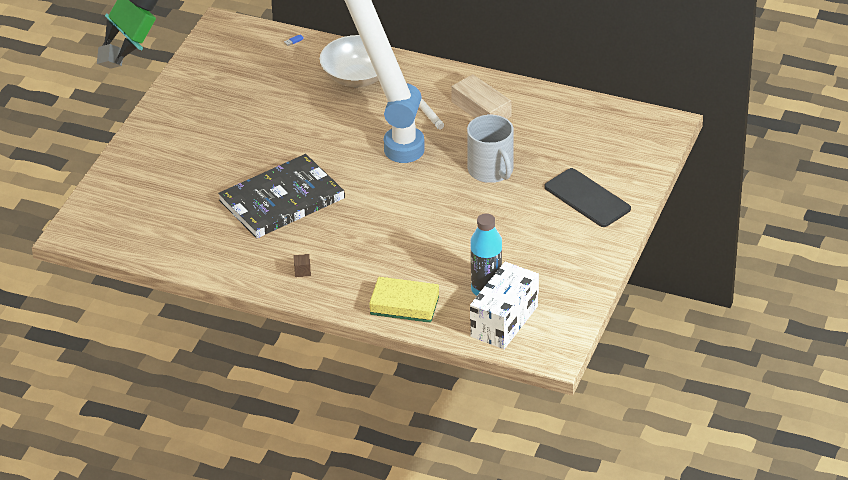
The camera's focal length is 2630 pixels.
- What's the depth to the marker at (431, 114)? A rough figure will do. Tell me briefly.
- About 4.8 m from the camera.
- How far away does the phone at (587, 197) sit from the point where this was shot? A rough figure will do. Tell me briefly.
- Somewhere near 4.7 m.
- Need the closer of the spot at pixel (658, 366) and the spot at pixel (308, 186) to the camera. Tell me briefly.
- I'd say the spot at pixel (308, 186).
- What's the length of the vector from the mug at (490, 148) to the marker at (431, 114)? A rough figure will do. Tell me briefly.
- ~0.2 m
